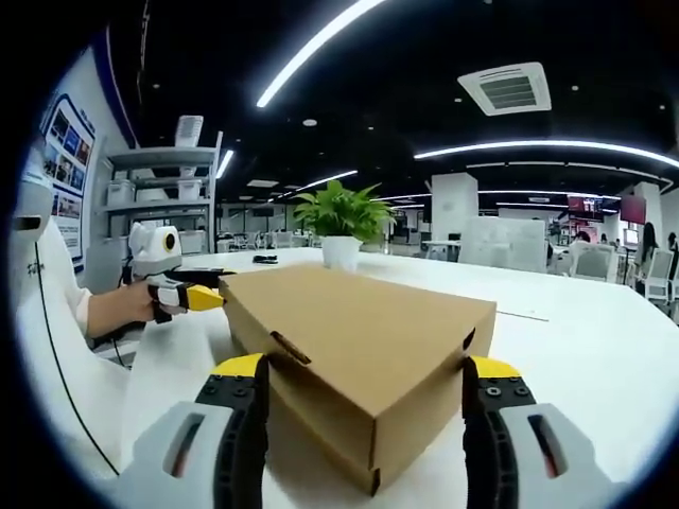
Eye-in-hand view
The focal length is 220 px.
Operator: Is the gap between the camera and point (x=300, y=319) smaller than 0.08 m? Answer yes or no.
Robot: No
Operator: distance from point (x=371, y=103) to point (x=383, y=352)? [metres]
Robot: About 3.19 m
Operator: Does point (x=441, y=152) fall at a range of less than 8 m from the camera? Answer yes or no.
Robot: Yes
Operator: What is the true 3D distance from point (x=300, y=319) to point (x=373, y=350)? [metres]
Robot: About 0.06 m
